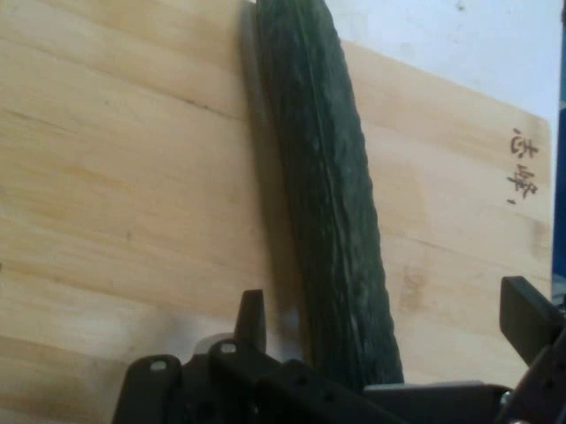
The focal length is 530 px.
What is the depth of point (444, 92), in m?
0.308
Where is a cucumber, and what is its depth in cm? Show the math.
Position in the image: (303, 70)
Edges: (287, 199), (372, 184)
Apparent size = sqrt((372 - 287)^2 + (199 - 184)^2) = 86 px
True size ≈ 3.7 cm
Distance = focal length * true size / apparent size = 530 * 3.7 / 86 = 22.8 cm
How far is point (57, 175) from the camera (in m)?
0.219
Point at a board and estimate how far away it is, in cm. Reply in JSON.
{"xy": [144, 208], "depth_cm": 22.8}
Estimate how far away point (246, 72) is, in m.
0.266
